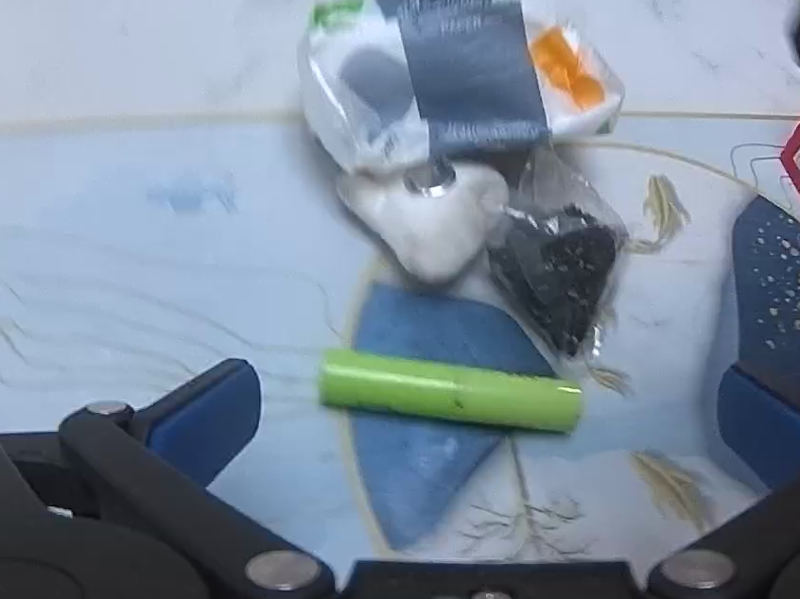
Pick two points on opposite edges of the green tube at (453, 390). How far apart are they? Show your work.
Physical size ~ 8.0 cm
Edge pixels: (320, 375), (580, 406)
Size in pixels = sqrt((580 - 320)**2 + (406 - 375)**2) = 262 px
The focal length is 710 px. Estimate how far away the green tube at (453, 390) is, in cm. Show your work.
Depth = focal length * physical size / size in pixels = 710 * 8.0 / 262 = 21.7 cm
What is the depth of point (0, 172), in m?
0.225
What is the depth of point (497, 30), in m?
0.248
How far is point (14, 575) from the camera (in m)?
0.049
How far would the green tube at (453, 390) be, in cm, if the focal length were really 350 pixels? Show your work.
Depth = focal length * physical size / size in pixels = 350 * 8.0 / 262 = 10.7 cm
